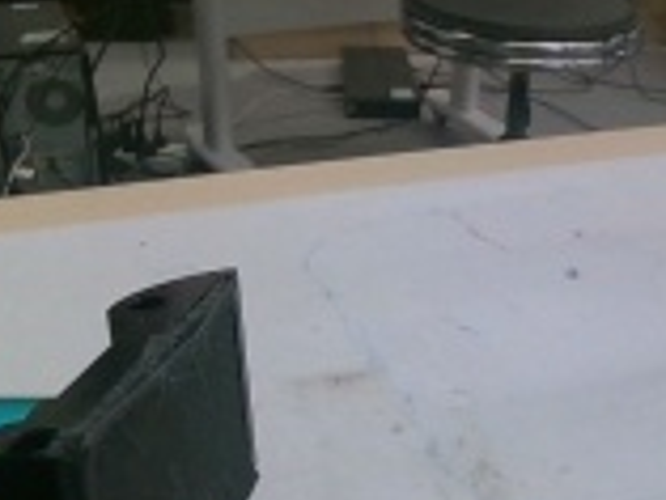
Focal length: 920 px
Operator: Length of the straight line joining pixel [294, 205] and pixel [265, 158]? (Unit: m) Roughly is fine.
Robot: 1.69 meters.
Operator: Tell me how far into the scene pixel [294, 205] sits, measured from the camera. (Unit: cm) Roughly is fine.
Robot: 39 centimeters.
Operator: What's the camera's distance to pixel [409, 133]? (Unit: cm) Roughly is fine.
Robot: 221 centimeters.
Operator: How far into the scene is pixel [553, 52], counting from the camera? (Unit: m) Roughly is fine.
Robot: 1.12 meters.
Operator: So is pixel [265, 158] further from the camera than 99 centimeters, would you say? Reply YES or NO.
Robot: YES.
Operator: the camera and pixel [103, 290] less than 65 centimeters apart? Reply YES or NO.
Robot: YES.
